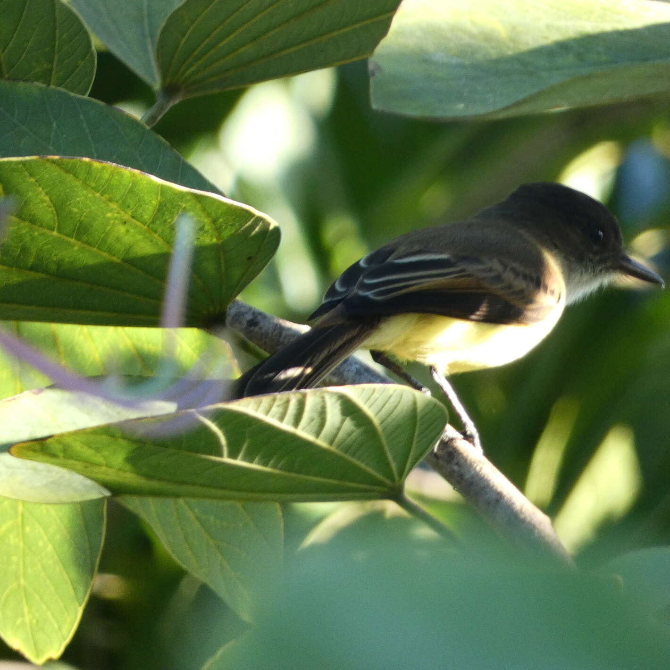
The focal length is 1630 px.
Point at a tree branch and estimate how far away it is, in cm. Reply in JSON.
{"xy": [443, 456], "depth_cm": 52.8}
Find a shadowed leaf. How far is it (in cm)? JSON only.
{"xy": [262, 447], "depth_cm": 46.2}
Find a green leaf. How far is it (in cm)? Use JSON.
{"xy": [564, 40], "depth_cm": 48.8}
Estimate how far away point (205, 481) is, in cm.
47.5
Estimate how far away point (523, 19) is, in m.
0.49
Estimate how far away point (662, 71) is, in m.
0.47
